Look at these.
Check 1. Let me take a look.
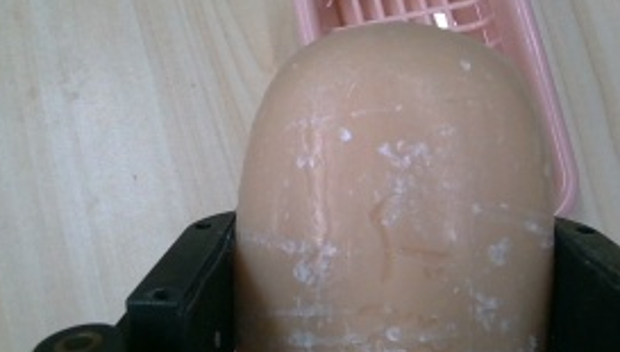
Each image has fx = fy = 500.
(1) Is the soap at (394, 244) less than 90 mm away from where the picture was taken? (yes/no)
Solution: yes
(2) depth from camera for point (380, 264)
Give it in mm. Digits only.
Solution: 71
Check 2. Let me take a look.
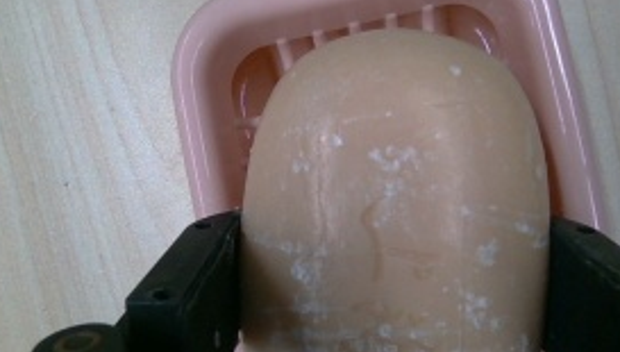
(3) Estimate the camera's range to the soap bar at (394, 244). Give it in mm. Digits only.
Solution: 71
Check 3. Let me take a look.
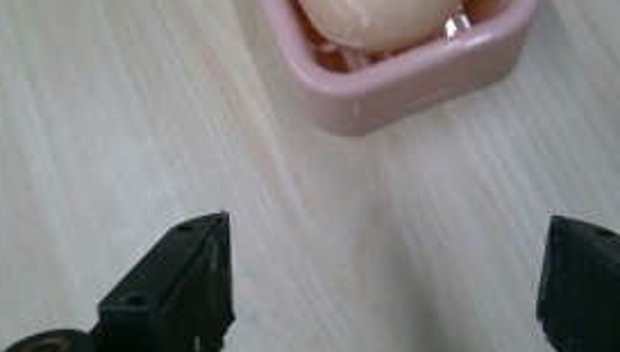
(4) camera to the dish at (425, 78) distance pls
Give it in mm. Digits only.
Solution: 155
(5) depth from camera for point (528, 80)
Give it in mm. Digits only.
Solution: 176
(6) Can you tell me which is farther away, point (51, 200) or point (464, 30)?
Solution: point (51, 200)
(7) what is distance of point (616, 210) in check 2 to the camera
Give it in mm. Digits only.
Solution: 128
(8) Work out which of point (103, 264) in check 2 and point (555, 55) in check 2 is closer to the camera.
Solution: point (555, 55) in check 2
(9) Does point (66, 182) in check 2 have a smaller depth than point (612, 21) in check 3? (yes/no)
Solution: yes
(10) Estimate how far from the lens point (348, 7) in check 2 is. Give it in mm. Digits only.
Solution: 108
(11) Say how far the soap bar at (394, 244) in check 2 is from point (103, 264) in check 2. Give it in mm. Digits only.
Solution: 104
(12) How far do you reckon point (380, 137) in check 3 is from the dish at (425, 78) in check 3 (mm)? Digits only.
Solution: 31
